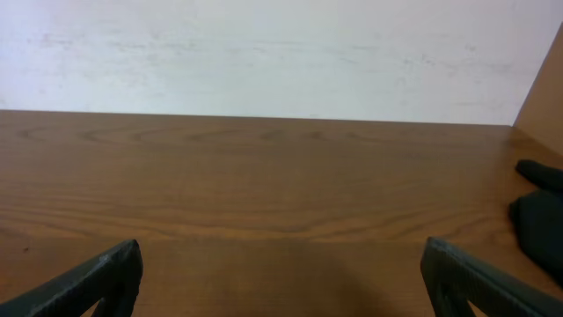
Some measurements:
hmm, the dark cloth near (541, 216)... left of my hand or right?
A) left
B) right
B)
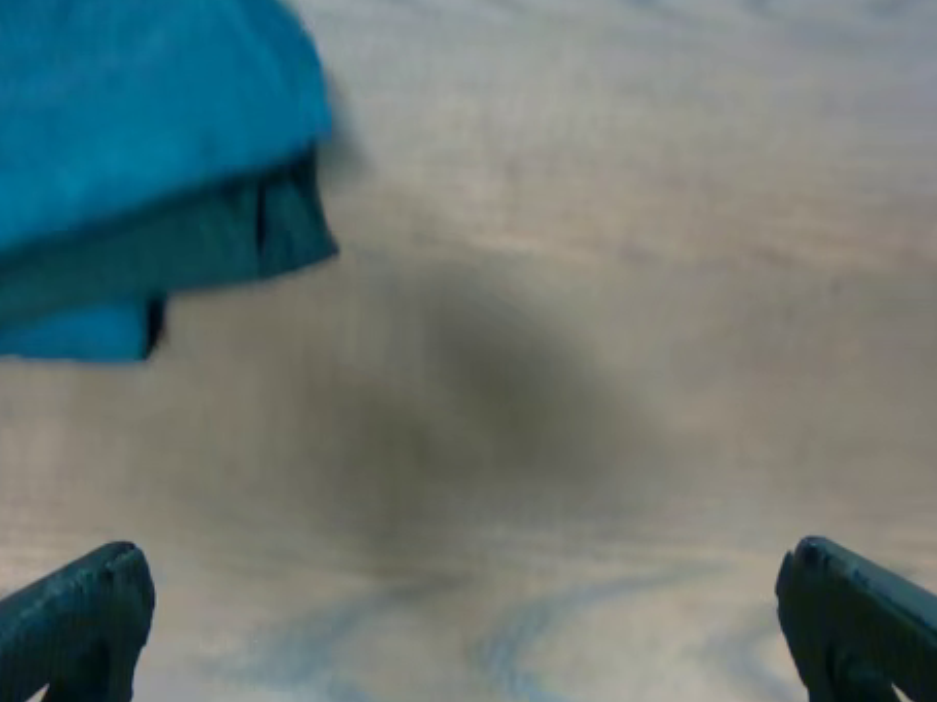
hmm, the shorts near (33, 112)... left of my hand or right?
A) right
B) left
B)
